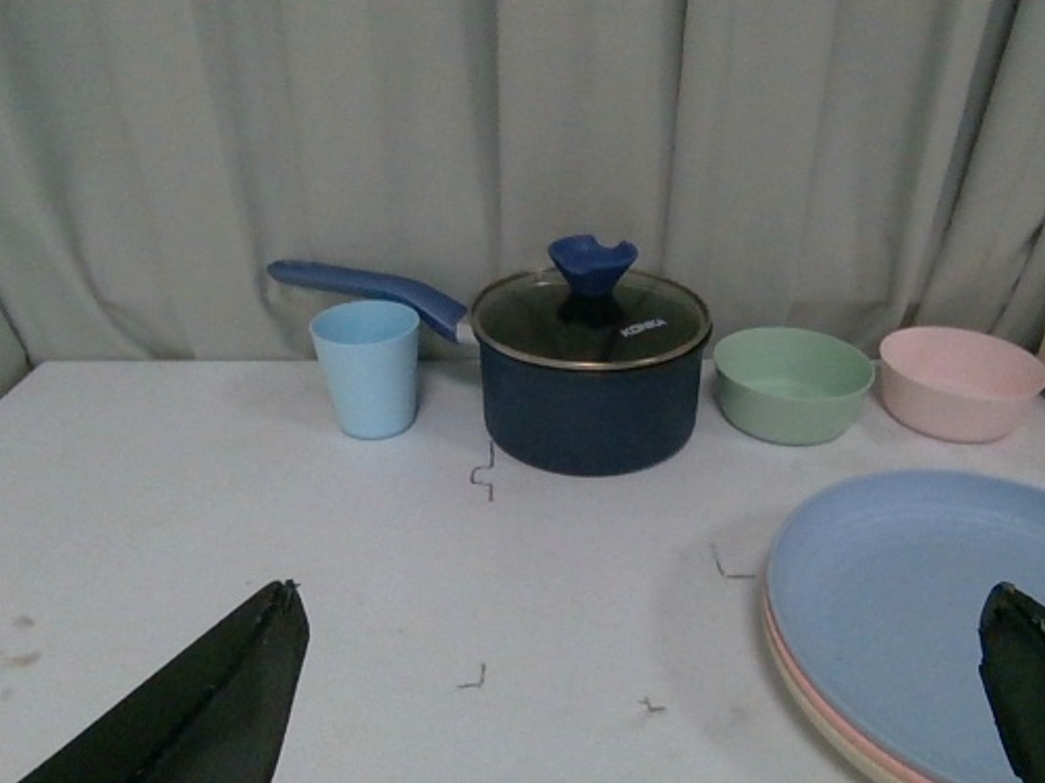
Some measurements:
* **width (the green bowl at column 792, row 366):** 110 millimetres
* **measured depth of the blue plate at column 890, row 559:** 473 millimetres
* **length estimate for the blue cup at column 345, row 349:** 101 millimetres
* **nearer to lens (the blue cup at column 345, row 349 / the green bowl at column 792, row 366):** the blue cup
